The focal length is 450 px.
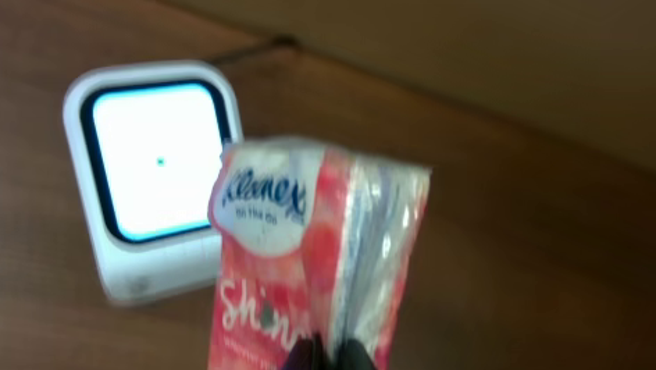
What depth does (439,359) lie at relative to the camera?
1.125 feet

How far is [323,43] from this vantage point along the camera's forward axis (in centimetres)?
37.1

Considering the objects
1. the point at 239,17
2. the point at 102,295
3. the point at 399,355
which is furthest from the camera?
the point at 239,17

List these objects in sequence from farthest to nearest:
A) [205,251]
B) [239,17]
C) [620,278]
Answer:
1. [620,278]
2. [239,17]
3. [205,251]

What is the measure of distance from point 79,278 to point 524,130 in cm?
39.9

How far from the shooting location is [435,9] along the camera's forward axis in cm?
31.8

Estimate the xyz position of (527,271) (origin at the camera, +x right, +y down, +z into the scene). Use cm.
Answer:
(17.6, 7.7, 39.5)

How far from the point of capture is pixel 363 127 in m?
0.379

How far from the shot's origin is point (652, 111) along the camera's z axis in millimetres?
391

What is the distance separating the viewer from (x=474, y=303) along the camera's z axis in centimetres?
36.7

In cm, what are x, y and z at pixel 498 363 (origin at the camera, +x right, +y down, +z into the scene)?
(13.8, 14.4, 35.9)

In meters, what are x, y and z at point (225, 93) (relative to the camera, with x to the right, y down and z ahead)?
(-0.056, -0.050, 0.249)

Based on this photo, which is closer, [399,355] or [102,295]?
[102,295]

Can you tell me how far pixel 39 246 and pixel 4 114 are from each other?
0.090 meters

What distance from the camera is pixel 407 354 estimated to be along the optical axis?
0.336m

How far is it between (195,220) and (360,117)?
18.4 cm

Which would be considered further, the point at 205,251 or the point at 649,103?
the point at 649,103

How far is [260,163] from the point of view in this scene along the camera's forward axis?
10.7 centimetres

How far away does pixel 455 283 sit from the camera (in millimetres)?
367

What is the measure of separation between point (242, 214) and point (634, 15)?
0.317 m

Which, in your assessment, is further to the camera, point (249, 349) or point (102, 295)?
point (102, 295)

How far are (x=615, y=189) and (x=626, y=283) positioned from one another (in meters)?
0.096

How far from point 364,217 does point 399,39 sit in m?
0.295
